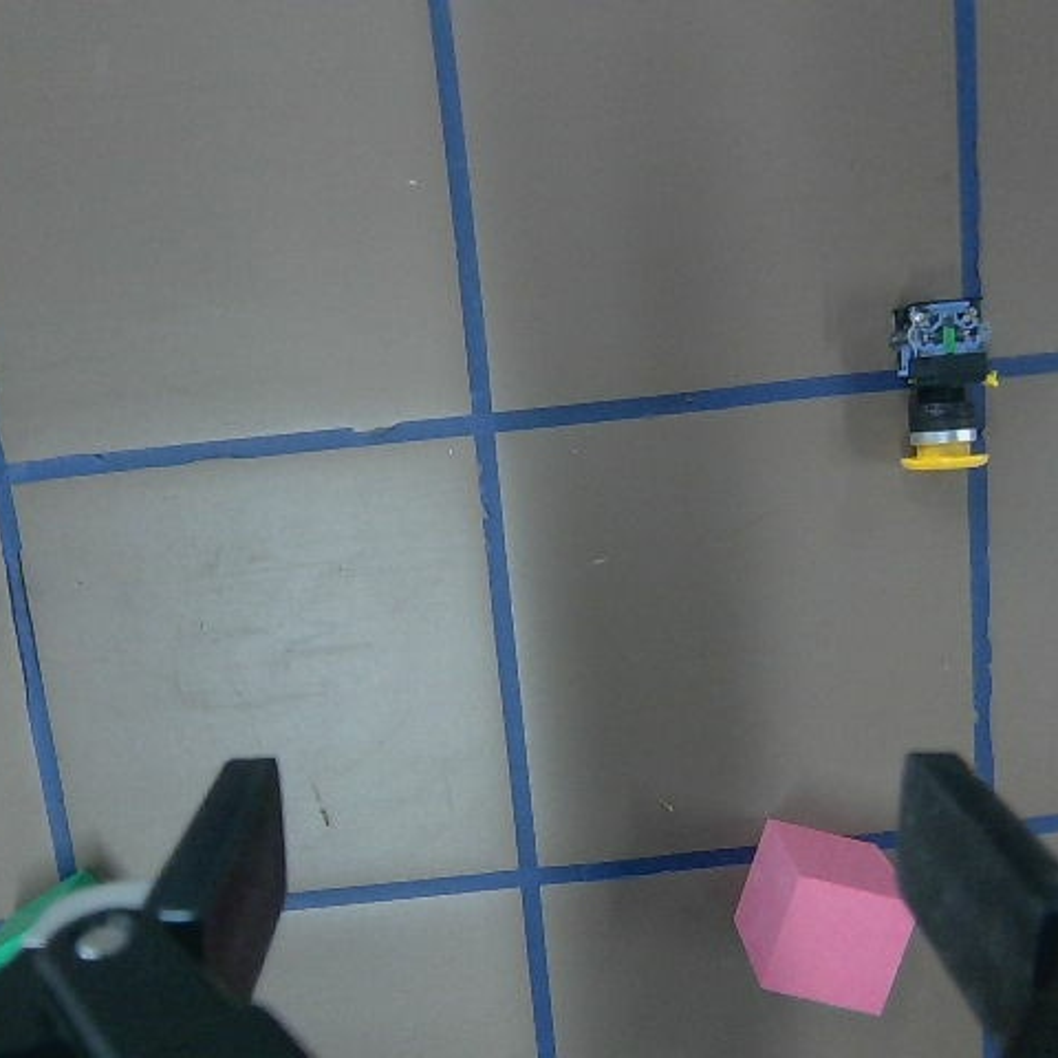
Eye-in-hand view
Query: the pink cube at pixel [823, 920] how wide
(in inches)
Result: 3.2 inches
